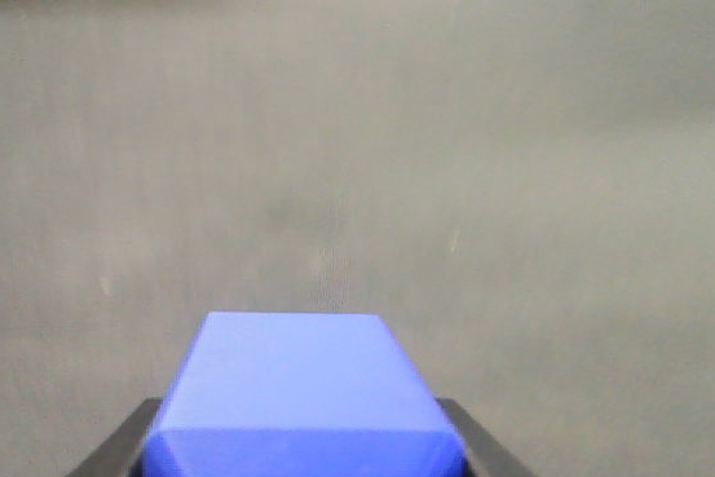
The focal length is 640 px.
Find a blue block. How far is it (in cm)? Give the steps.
Location: (305, 458)
Opposite edges: (144, 466), (463, 466)
Size in pixels = 463 - 144 = 319 px
Physical size ~ 4.6 cm
Distance = focal length * physical size / size in pixels = 640 * 4.6 / 319 = 9.2 cm
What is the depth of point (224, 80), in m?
0.655
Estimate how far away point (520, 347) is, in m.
0.448
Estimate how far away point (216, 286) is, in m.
0.464
